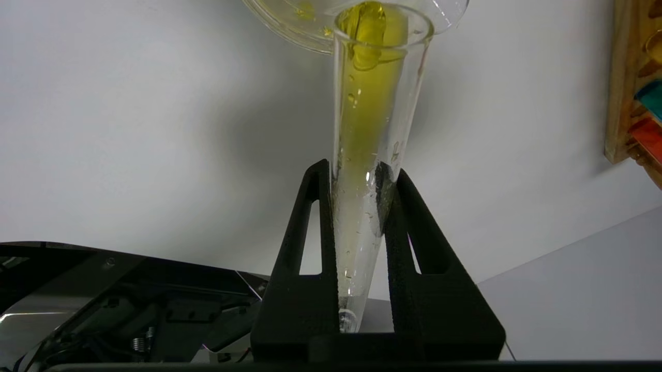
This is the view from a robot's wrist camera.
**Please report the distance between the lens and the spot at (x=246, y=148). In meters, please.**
That's 0.205 meters.

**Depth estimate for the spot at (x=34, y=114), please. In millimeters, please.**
Estimated at 151 millimeters.

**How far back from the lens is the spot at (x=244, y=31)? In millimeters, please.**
The camera is 148 millimeters from the spot at (x=244, y=31).

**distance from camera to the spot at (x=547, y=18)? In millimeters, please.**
I'd estimate 187 millimeters.

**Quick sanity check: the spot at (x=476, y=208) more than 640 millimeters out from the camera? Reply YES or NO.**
NO.

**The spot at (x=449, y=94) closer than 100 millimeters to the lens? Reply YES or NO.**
NO.

